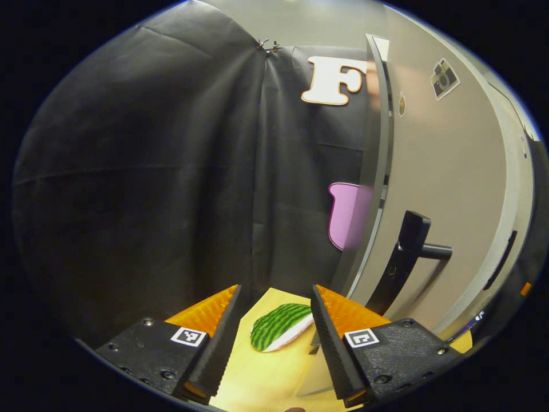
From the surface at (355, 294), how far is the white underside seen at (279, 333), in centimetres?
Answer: They're about 29.8 cm apart.
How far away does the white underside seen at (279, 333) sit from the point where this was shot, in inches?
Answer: 15.9 in, roughly.
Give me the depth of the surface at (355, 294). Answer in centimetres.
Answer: It's 27.4 cm away.
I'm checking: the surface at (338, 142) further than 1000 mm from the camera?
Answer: no
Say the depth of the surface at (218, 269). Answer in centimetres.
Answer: I'd say 50.7 cm.
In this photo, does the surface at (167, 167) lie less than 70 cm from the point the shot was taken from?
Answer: yes
